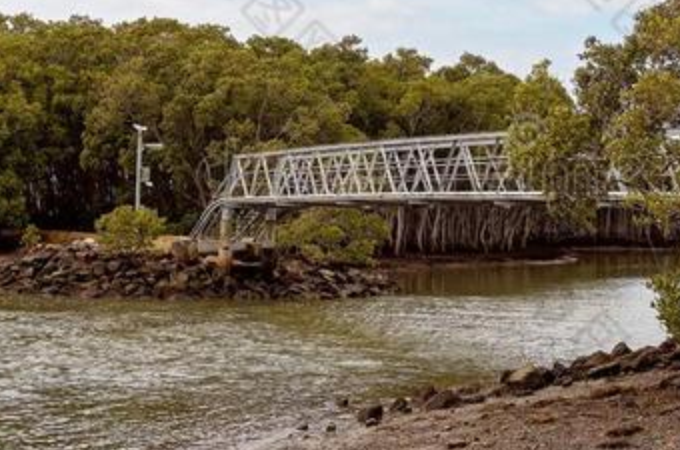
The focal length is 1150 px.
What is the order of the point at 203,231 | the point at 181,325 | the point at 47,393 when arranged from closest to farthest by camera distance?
the point at 47,393 → the point at 181,325 → the point at 203,231

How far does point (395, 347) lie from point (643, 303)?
17.0 m

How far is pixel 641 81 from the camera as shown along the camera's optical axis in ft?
60.0

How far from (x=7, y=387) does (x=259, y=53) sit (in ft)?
187

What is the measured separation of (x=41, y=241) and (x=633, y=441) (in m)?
47.5

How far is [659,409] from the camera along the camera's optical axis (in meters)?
16.6

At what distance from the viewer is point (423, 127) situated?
75448 mm

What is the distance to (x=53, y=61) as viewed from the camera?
70.3 meters

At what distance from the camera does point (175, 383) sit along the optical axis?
76.0 feet

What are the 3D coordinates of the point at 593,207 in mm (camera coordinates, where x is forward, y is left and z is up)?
(21061, -4702, 328)

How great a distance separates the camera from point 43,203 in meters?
70.8

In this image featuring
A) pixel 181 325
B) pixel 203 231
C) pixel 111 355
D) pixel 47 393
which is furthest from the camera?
pixel 203 231

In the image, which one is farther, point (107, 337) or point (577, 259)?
point (577, 259)

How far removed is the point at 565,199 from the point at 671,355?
354 cm

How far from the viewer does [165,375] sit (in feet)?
79.7

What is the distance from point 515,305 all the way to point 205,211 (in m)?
25.5

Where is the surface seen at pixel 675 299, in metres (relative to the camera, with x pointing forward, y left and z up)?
(18.98, -5.62, -1.25)

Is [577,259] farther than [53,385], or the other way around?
[577,259]

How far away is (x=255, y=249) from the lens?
4593cm

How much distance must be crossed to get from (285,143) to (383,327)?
101ft

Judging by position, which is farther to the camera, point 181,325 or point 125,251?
point 125,251

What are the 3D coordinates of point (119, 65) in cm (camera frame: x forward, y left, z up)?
(6736, 1278, 930)

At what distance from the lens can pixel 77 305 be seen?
41.3 meters
